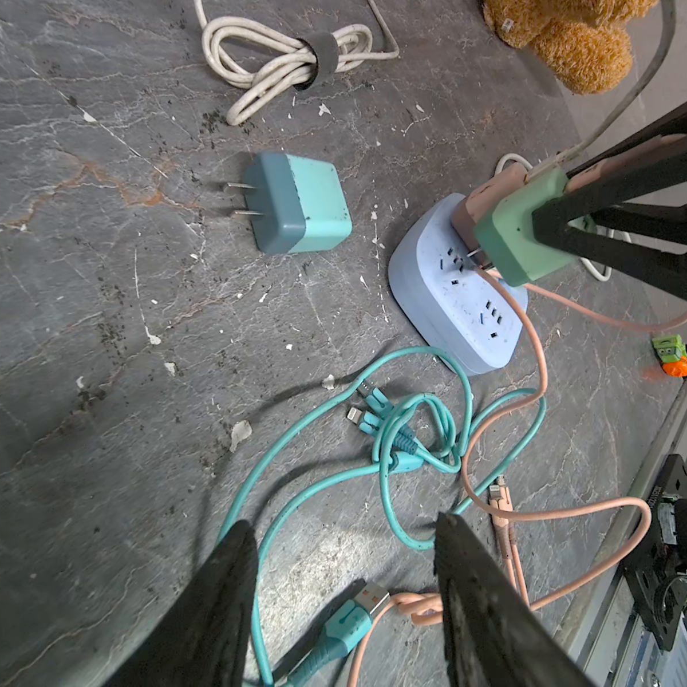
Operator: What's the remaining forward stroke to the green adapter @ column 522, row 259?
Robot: 5.0 in.
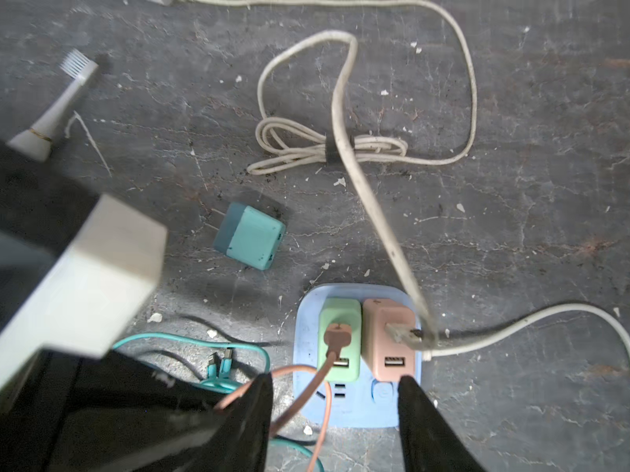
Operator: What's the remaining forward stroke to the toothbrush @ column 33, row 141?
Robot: 7.0 in.
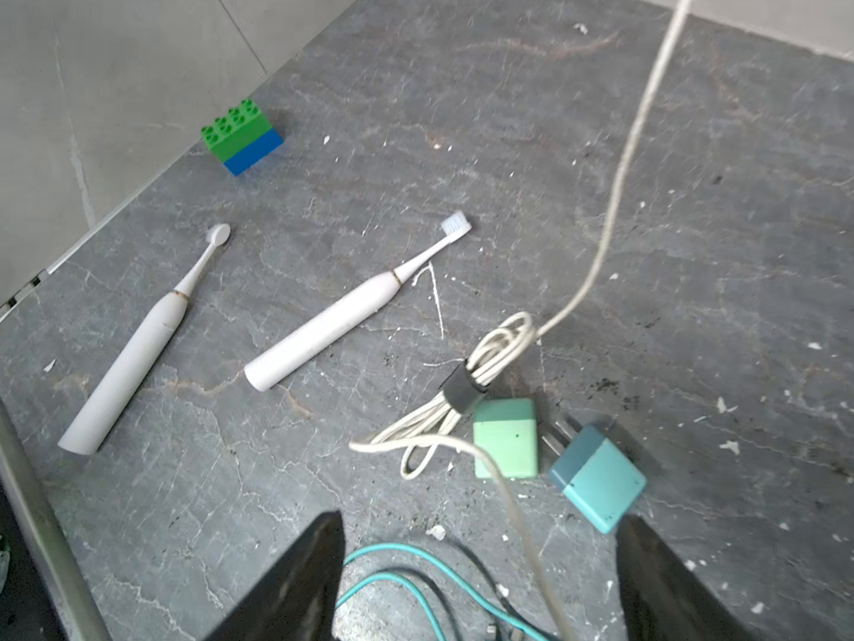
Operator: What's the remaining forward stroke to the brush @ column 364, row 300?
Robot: 8.8 in.
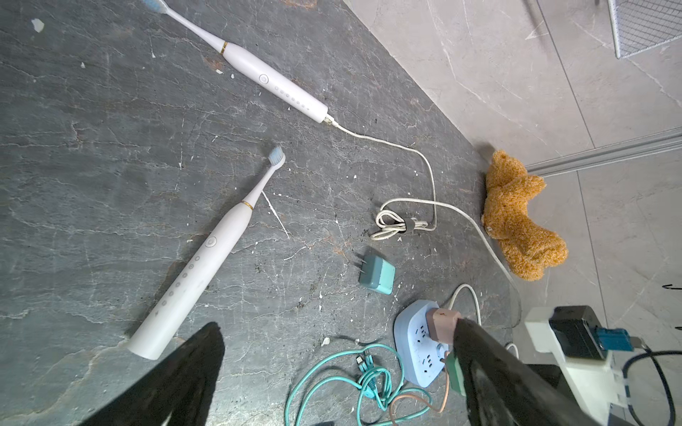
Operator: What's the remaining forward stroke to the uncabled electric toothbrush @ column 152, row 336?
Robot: 2.3 in.
